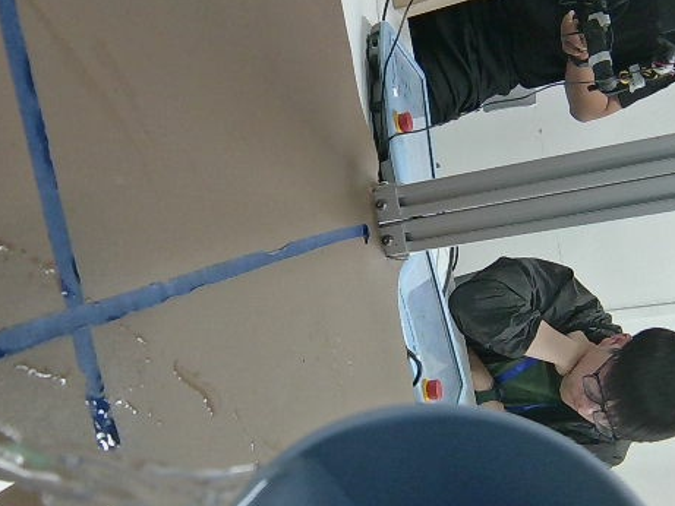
Operator: The spot at pixel column 357, row 113 and the spot at pixel column 571, row 78: distance?
A: 0.3 metres
B: 1.1 metres
C: 0.2 metres
D: 0.6 metres
Robot: B
Operator: The spot at pixel column 593, row 331 and the spot at pixel column 215, row 256: distance?
A: 1.1 metres
B: 0.6 metres
Robot: A
Operator: The spot at pixel column 450, row 56 and the spot at pixel column 277, row 227: distance?
A: 1.2 metres
B: 0.5 metres
Robot: A
Operator: If I'm looking through this camera, how far away is the spot at pixel column 450, row 56?
A: 1.5 metres
B: 0.7 metres
Robot: A
Operator: Work out how much farther the spot at pixel column 593, row 331 lies from the camera than the spot at pixel column 357, row 113 does.
A: 1.0 metres
B: 0.7 metres
Robot: B
Operator: camera to the spot at pixel column 571, row 78 distance pls
A: 2.5 metres
B: 1.5 metres
Robot: B
Operator: Does the camera see the spot at pixel column 543, row 357 from a shorter distance than the spot at pixel column 215, row 256?
A: No
B: Yes
Robot: A
